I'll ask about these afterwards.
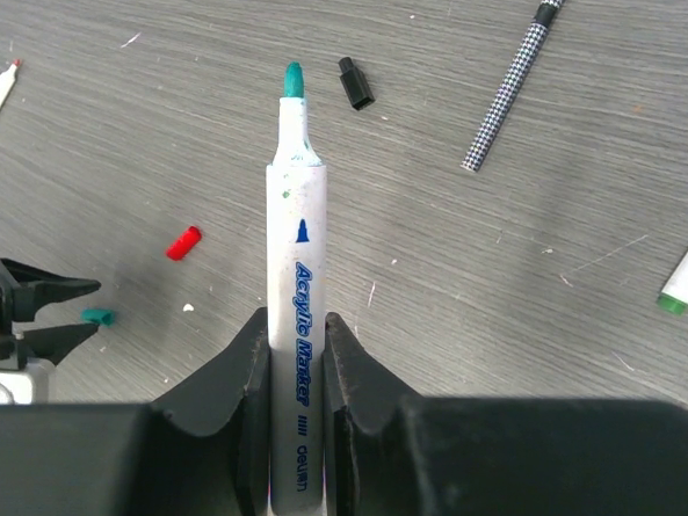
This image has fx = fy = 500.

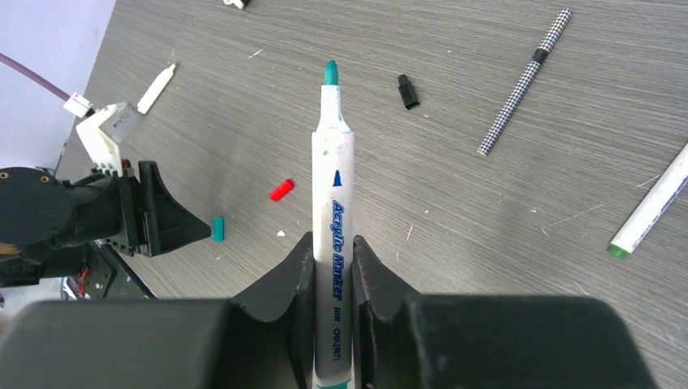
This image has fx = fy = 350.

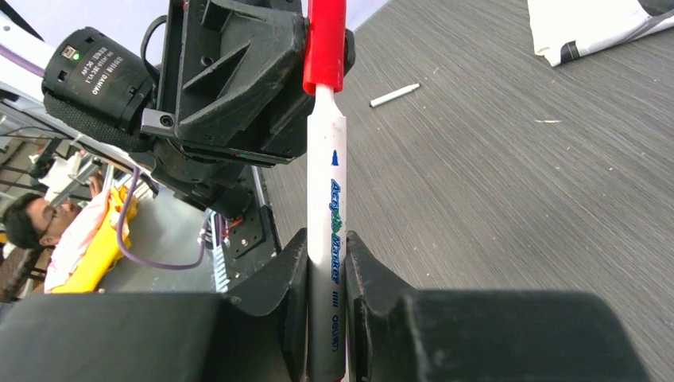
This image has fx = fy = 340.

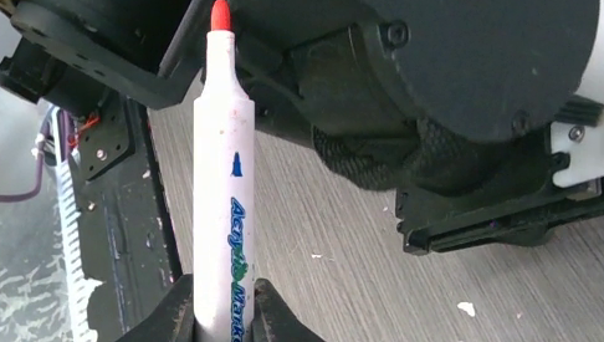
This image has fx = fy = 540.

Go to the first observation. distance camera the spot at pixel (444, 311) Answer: 299 millimeters.
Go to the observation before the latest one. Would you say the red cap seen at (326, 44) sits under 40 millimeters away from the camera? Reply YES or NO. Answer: NO.
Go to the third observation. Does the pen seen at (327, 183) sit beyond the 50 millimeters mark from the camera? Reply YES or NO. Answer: YES.
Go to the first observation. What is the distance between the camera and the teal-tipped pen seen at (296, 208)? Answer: 102 millimeters.
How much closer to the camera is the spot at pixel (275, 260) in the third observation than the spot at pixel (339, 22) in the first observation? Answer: 231 millimeters.
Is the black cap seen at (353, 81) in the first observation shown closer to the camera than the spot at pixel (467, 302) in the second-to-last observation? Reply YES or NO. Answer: NO.
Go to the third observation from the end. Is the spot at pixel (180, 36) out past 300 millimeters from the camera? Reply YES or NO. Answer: YES.
